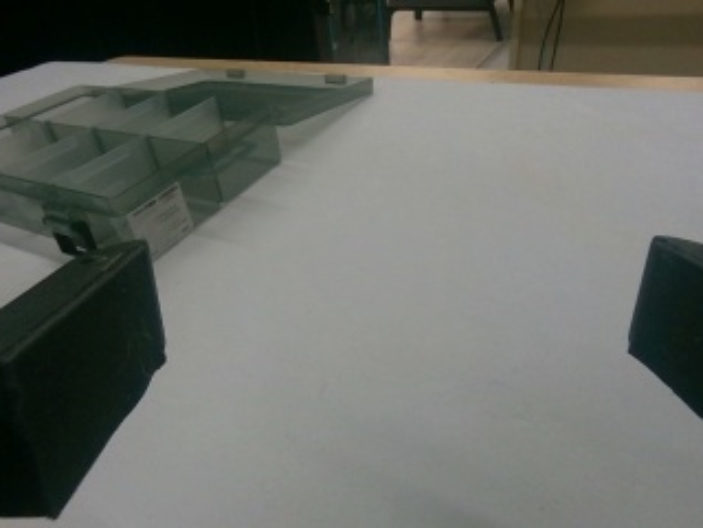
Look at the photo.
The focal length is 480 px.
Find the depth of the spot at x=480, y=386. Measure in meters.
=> I'd estimate 0.168 m.
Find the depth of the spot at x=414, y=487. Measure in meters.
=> I'd estimate 0.142 m.
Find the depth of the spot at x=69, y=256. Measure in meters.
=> I'd estimate 0.266 m.
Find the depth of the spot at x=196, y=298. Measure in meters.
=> I'd estimate 0.224 m.
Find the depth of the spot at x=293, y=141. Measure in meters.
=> I'd estimate 0.354 m.
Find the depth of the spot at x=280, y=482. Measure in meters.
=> I'd estimate 0.148 m.
